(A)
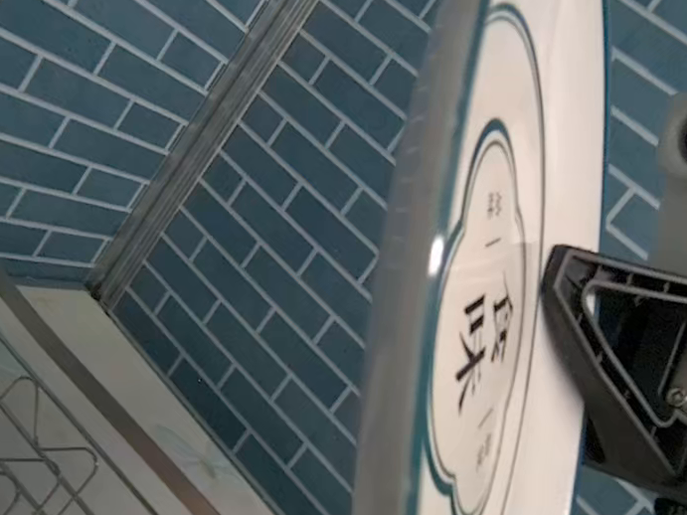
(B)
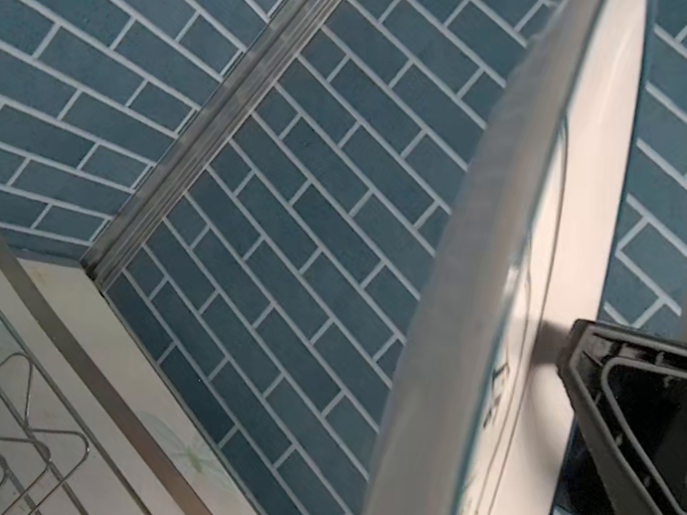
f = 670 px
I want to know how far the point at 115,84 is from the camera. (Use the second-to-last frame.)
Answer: approx. 0.676 m
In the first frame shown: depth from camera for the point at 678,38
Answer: approx. 0.640 m
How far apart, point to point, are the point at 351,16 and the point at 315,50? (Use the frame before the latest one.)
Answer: approx. 0.052 m
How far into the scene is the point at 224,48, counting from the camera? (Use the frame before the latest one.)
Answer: approx. 0.764 m
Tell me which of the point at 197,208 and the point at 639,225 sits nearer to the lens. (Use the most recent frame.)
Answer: the point at 639,225
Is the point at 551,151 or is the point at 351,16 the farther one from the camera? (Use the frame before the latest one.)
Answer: the point at 351,16
